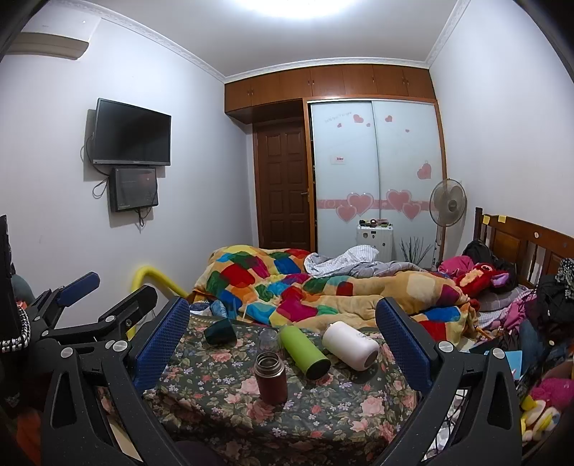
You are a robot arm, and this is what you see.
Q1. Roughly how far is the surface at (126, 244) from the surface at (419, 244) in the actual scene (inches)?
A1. Somewhere around 108.5 inches.

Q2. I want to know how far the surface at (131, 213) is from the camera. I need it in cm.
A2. Roughly 133.4 centimeters from the viewpoint.

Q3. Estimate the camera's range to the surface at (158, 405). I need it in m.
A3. 0.388 meters from the camera.

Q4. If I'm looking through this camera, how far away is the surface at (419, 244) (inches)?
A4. Maybe 83.6 inches.

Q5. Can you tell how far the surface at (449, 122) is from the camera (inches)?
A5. Depth: 61.9 inches.

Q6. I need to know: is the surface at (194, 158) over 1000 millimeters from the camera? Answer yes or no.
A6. Yes

